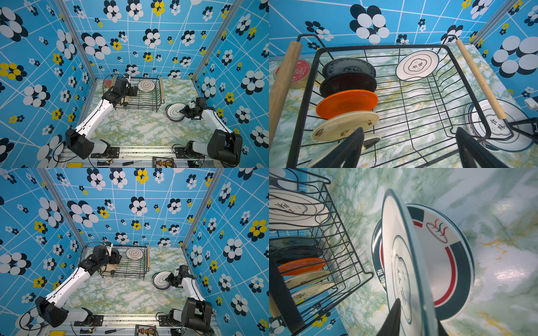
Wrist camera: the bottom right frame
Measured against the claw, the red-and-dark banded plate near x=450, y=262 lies right.
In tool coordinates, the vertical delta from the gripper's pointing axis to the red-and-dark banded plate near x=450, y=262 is 1.9 cm up.
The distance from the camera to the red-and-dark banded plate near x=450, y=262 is 12.1 cm.
